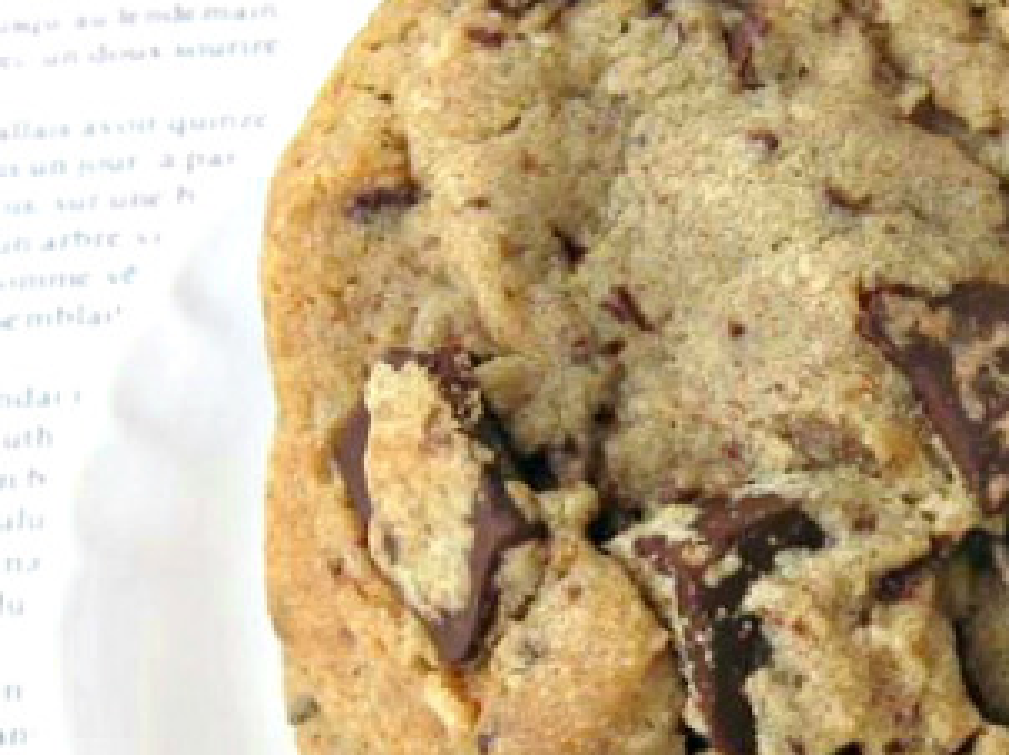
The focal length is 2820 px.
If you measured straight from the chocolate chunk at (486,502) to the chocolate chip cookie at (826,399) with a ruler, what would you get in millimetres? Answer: 30 millimetres
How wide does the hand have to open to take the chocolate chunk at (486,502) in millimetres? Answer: 13 millimetres
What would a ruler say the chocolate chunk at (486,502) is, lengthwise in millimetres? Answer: 26 millimetres
